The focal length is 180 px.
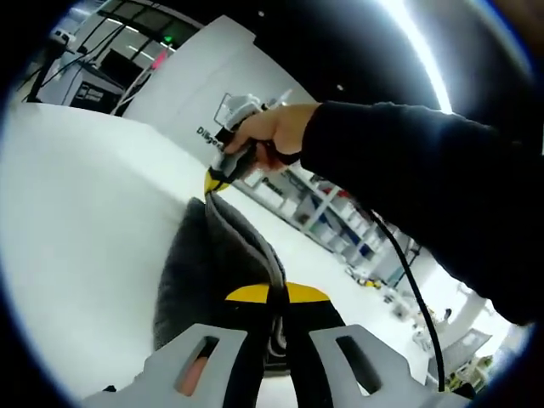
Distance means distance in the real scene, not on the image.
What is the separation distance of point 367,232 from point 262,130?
12.608 ft

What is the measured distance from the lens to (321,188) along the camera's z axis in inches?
128.59

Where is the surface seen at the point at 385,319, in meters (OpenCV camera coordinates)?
(0.466, 0.489, 0.540)

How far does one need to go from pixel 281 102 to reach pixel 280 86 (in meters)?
0.848

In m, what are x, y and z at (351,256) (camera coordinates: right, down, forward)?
(1.628, 1.127, 3.506)

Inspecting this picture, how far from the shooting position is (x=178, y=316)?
0.342 ft

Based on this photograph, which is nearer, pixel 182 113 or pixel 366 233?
pixel 182 113

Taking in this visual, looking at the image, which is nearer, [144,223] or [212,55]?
[144,223]

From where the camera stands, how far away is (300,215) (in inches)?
131.67

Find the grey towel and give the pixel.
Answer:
[218, 256]

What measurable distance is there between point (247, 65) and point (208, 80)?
65.0 cm

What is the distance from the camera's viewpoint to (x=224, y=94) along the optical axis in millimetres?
2205

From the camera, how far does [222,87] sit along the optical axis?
2145 mm

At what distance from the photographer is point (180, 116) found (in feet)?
6.707

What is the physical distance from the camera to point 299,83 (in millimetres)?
2559

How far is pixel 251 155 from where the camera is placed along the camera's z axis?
29.0 centimetres

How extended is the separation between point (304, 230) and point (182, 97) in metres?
2.593

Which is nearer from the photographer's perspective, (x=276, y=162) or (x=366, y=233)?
(x=276, y=162)
